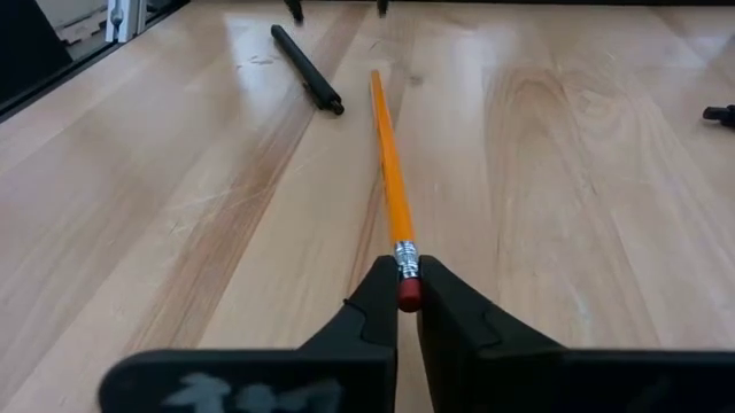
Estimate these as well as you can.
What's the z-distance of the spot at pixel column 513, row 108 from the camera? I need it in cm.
The spot at pixel column 513, row 108 sits about 20.7 cm away.

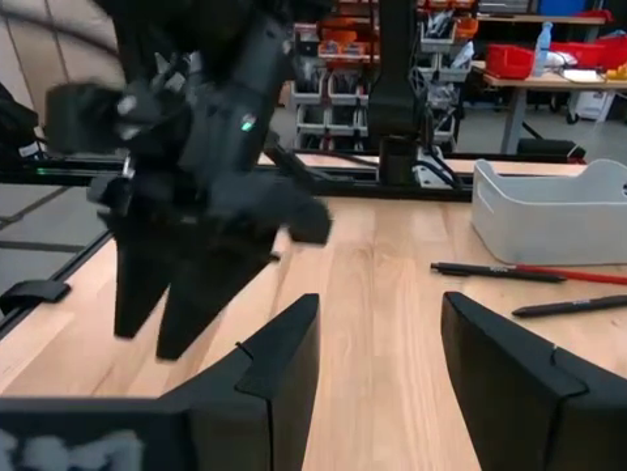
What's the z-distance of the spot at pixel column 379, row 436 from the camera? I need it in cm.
The spot at pixel column 379, row 436 sits about 28.7 cm away.

